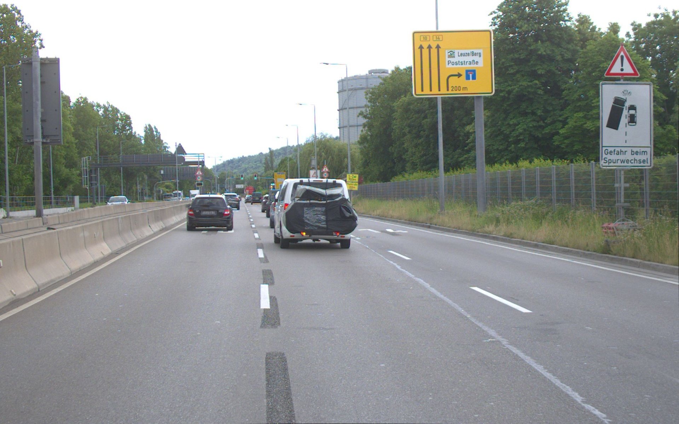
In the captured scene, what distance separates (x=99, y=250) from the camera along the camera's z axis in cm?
2532

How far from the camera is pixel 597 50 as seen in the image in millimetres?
69132

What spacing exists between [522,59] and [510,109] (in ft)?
10.2

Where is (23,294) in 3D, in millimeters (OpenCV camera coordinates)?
(-4174, 1150, 16116)

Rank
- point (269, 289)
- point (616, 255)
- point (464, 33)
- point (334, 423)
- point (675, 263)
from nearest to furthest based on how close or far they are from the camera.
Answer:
point (334, 423) → point (269, 289) → point (675, 263) → point (616, 255) → point (464, 33)

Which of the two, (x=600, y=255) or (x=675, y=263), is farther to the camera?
(x=600, y=255)

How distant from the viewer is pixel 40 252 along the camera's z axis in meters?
18.5

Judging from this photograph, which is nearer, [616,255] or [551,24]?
[616,255]

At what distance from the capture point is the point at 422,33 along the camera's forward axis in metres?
45.6

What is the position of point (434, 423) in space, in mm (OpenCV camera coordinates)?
(644, 1422, 8041)

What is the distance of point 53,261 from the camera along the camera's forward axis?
19535mm

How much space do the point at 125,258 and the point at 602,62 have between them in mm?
48022

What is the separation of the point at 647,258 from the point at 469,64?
2302 centimetres

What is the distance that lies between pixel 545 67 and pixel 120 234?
47.7m

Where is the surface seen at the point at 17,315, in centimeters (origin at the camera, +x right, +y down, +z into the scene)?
(-388, 131, 1473)

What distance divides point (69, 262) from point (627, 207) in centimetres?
1664

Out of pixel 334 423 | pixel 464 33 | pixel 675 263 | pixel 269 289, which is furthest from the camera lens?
pixel 464 33

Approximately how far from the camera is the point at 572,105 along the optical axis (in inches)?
2940

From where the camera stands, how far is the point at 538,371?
10.5 metres

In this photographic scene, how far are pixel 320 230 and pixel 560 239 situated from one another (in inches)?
250

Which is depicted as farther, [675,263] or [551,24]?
[551,24]

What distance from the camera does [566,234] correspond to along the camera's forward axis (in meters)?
31.2

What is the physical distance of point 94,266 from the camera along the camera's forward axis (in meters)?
23.1
